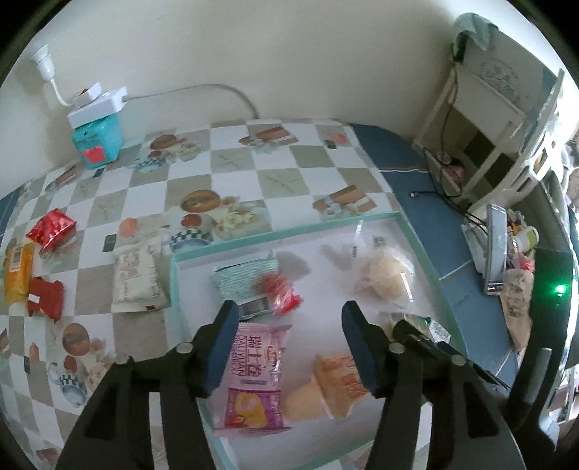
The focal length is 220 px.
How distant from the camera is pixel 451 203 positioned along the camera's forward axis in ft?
1.227

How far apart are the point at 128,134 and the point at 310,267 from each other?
16.24 inches

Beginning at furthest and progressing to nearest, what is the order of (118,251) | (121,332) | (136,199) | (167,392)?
(136,199)
(118,251)
(121,332)
(167,392)

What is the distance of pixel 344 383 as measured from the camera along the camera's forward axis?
154 millimetres

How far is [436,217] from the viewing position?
0.337m

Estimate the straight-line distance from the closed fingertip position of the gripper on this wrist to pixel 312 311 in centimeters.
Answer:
9.4

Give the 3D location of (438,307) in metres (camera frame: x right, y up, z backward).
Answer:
(0.194, -0.076, -0.234)

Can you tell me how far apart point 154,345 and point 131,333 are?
1.14 inches

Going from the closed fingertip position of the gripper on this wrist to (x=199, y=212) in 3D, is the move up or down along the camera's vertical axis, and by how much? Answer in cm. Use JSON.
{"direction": "up", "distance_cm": 7.9}

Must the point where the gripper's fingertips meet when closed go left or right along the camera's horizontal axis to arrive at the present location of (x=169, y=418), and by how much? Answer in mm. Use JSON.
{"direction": "left", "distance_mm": 32}

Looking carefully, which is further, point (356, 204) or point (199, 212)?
point (356, 204)

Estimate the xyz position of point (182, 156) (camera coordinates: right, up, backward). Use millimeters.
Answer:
(-167, 147, -302)

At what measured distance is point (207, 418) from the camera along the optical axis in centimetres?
13.3

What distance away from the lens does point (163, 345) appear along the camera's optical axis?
0.174m

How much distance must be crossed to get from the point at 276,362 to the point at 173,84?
1.391ft

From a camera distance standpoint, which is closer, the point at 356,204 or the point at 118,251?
the point at 118,251

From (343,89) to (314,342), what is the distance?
0.462 m

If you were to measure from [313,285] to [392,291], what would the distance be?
86mm

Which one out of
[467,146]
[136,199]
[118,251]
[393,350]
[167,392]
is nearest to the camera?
[167,392]

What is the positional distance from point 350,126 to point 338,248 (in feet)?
0.992

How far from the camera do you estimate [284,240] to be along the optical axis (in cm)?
24.0

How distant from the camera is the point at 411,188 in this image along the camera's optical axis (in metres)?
0.360

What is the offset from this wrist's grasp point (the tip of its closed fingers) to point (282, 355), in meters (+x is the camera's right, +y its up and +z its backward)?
(-0.005, -0.064, -0.060)

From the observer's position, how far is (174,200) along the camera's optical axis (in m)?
0.257

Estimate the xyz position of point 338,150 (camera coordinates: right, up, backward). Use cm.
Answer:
(9.0, 17.7, -36.8)

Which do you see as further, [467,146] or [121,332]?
[467,146]

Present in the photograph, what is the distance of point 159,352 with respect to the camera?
17.0 cm
